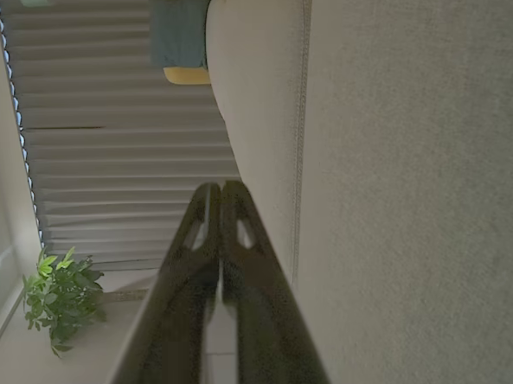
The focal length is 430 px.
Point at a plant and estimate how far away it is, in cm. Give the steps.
Position in the image: (61, 297)
Endpoints: (29, 324), (94, 270)
Size in pixels = √((94 − 29)² + (324 − 270)²) = 85 px
Actual size ≈ 71.8 cm
Depth = focal length × actual size / size in pixels = 430 × 71.8 / 85 = 363.2 cm
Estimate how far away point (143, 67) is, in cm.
376.2
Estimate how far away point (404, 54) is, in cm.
21.1
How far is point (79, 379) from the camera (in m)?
3.136
